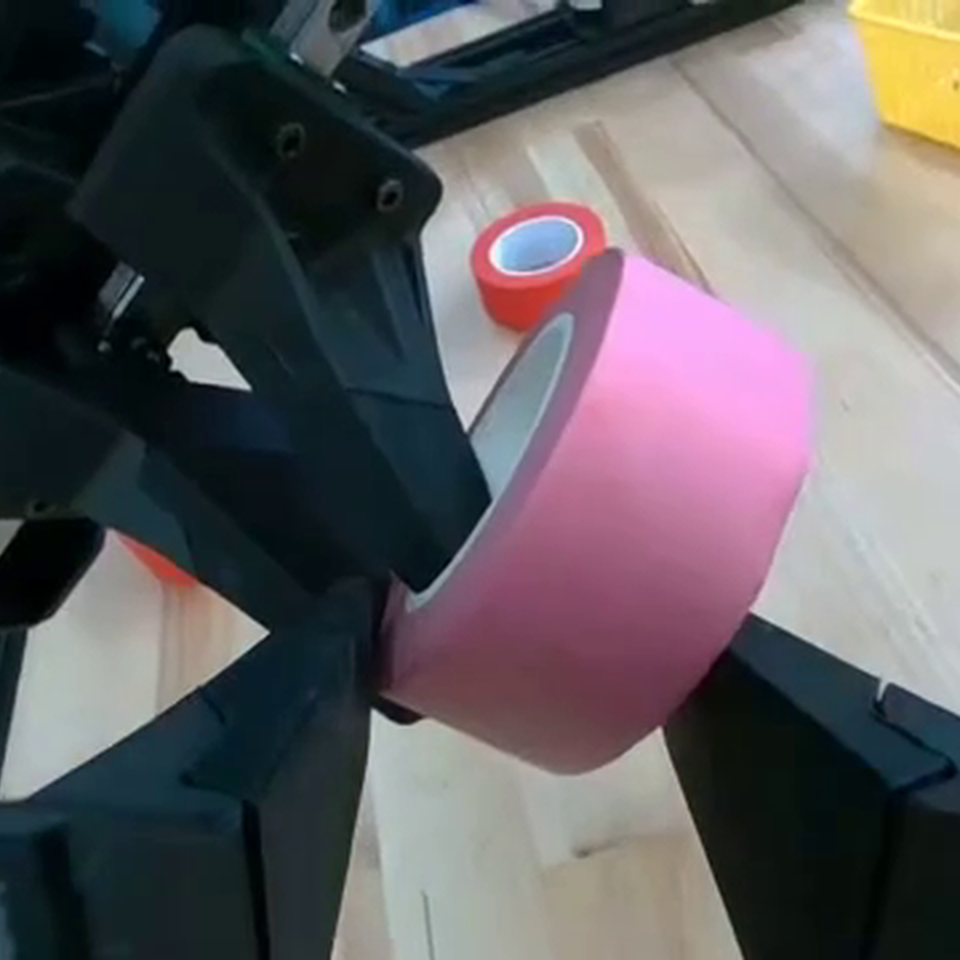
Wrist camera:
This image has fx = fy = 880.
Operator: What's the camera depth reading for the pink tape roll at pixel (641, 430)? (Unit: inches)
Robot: About 3 inches.
